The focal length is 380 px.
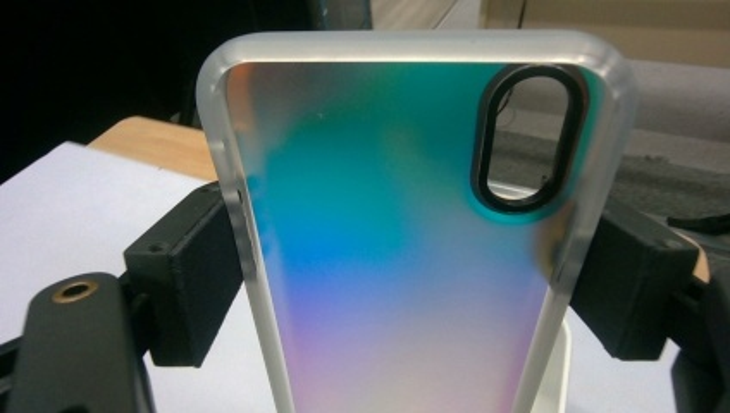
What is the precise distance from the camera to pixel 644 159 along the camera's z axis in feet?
4.455

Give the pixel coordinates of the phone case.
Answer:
(405, 250)

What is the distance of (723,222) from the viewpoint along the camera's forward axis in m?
1.067

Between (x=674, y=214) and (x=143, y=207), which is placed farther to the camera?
(x=674, y=214)

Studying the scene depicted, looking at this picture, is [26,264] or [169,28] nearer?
[26,264]

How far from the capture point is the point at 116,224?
0.431 meters

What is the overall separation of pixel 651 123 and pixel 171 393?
1.805 metres

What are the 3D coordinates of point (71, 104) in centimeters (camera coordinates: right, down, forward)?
(-91.8, -32.0, 116.3)

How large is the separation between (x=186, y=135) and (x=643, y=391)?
0.619 metres

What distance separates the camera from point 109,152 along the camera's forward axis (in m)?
0.563

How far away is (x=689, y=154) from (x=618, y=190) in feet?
1.100

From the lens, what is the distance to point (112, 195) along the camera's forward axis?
18.40 inches

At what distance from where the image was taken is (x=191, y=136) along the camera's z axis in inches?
22.69

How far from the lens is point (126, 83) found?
4.280 ft

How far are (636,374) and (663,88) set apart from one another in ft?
5.977

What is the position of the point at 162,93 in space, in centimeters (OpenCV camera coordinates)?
(-80.1, -44.7, 147.8)

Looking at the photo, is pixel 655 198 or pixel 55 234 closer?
pixel 55 234

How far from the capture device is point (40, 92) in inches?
42.39
